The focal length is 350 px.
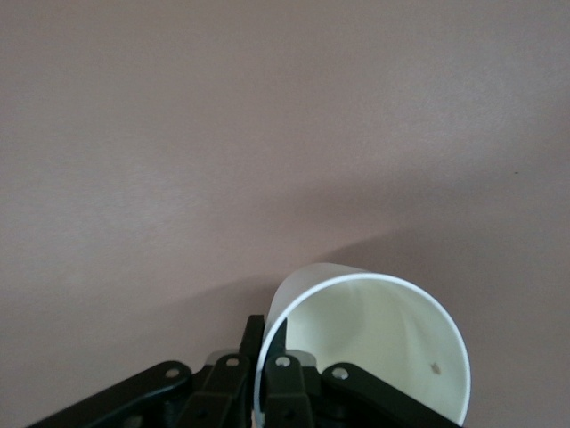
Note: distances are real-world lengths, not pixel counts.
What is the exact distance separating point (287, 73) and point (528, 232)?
22.4 cm

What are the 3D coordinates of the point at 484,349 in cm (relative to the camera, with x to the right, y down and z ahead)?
(15.5, 10.4, 27.1)

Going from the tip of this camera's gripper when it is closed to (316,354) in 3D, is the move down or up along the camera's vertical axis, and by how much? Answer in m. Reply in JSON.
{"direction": "down", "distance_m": 0.019}

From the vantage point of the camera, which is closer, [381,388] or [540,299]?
[381,388]

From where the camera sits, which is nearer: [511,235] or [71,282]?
[71,282]

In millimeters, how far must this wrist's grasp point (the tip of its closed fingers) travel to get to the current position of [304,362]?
41

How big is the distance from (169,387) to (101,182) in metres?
0.188

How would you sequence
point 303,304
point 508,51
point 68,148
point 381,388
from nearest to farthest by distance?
point 381,388
point 303,304
point 68,148
point 508,51

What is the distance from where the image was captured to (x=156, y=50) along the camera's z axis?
0.803 ft

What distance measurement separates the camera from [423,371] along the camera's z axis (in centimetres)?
14.4

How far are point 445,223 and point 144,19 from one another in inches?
10.54

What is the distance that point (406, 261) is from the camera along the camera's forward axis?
264mm

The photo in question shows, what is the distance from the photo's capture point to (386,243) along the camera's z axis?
0.262 meters

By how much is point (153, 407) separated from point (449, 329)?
10.4cm

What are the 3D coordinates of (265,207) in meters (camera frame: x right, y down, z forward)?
(-0.016, -0.008, 0.254)

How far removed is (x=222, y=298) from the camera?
0.254 m

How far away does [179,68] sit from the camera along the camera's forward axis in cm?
24.7

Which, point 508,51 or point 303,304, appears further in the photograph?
point 508,51

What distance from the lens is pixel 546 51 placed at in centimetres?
26.6

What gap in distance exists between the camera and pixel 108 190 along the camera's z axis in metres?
0.246

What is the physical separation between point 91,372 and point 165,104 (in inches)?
7.93

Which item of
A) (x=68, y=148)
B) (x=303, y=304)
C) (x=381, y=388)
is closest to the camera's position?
(x=381, y=388)

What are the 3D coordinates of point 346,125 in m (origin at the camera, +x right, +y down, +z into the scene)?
(0.044, -0.069, 0.257)

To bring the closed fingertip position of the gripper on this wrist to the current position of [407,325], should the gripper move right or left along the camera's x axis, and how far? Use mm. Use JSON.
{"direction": "right", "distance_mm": 66}

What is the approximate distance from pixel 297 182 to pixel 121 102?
0.453 feet

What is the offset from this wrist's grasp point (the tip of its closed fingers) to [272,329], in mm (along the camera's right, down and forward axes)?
(4, -21, -35)

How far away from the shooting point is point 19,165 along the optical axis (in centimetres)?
24.1
